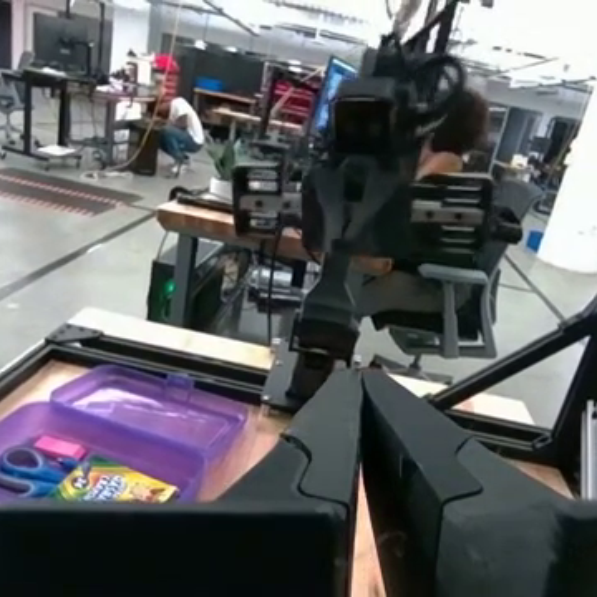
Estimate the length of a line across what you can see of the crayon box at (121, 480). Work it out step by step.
True size ≈ 9.8 cm
Edges: (64, 479), (168, 482)
Size in the image = √((168 - 64)² + (482 - 479)²) = 104 px
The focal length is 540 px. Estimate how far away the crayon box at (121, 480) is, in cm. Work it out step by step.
Distance from the camera = focal length · true size / size in the image = 540 · 9.8 / 104 = 50.9 cm
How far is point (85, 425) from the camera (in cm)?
59.0
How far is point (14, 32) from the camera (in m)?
5.326
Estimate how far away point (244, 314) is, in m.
2.913
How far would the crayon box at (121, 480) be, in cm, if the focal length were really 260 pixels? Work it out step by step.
Distance from the camera = focal length · true size / size in the image = 260 · 9.8 / 104 = 24.5 cm
